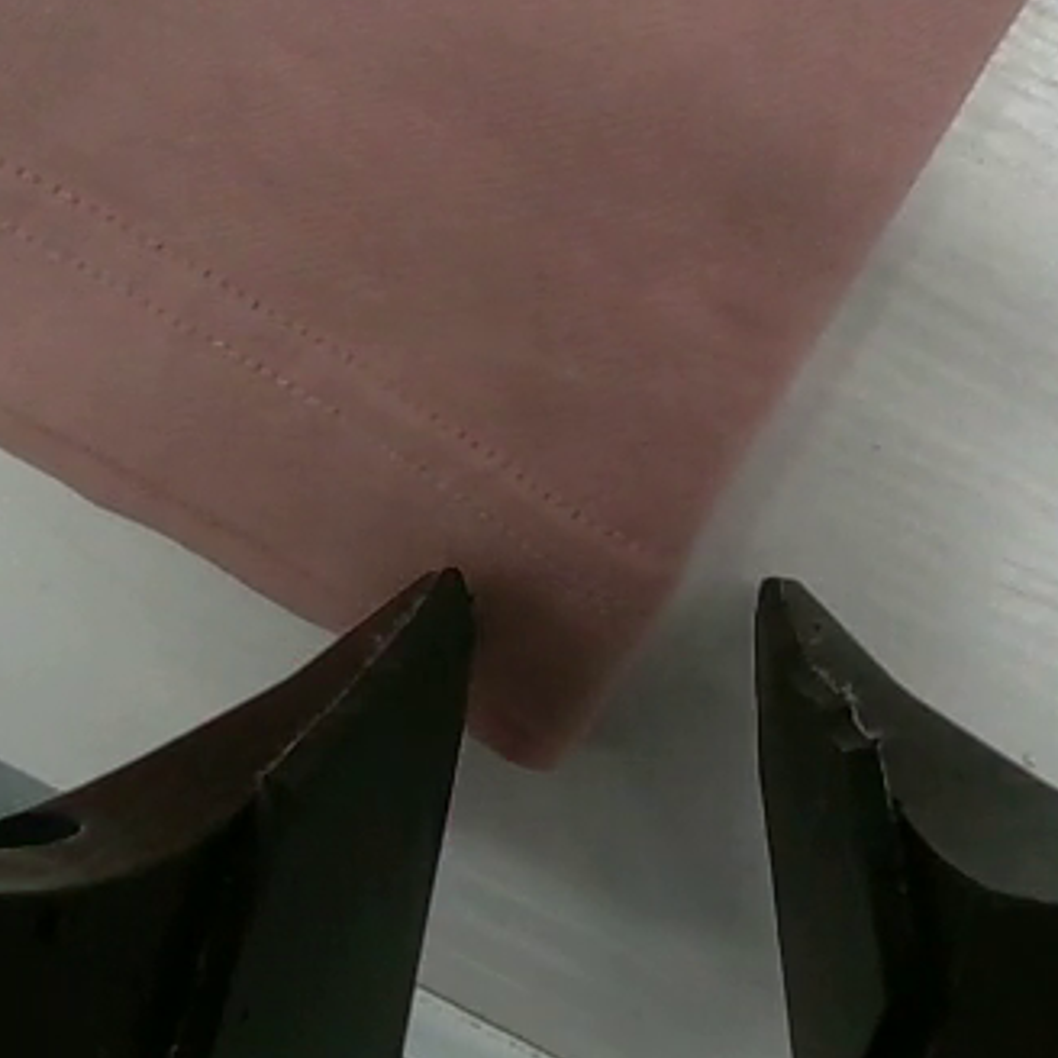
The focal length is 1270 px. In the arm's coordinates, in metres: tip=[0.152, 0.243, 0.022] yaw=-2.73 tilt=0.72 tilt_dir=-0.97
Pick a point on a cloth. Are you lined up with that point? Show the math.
Cloth: pixel (356, 111)
Going straight down, the gripper lands at: (621, 593)
Error right in the picture: about -0.030 m
Error up in the picture: about 0.058 m
Picture right, in the arm's axes = (cos(yaw), sin(yaw)) = (cos(-2.73), sin(-2.73)) = (-0.916, -0.400)
Picture up, in the arm's axes = (-sin(yaw), cos(yaw)) = (0.400, -0.916)
Move = error right * picture right + error up * picture up = -0.030 * (-0.916, -0.400) + 0.058 * (0.400, -0.916) = (0.051, -0.041) m
Target = tip + move = (0.152, 0.243) + (0.051, -0.041) = (0.203, 0.202) m
Distance to move = sqrt(0.051^2 + (-0.041)^2) = 0.065 m
Lined up (within 0.02 m)? 0.065 >= 0.02, so no
